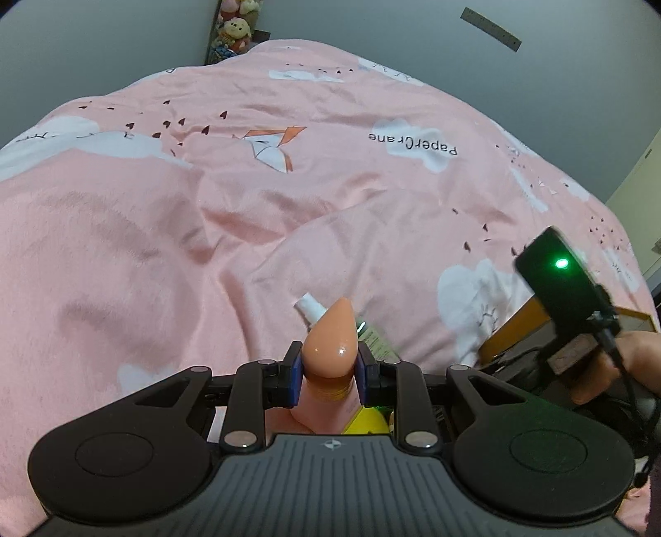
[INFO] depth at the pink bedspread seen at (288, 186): 32.2 cm
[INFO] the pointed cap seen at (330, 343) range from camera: 13.3 cm
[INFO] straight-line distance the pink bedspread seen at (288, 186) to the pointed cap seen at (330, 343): 23.2 cm
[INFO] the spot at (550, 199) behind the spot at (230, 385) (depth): 67.6 cm
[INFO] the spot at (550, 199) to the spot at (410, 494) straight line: 102.8 cm
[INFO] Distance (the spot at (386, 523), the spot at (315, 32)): 219.7 cm
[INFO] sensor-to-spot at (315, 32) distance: 153.2 cm
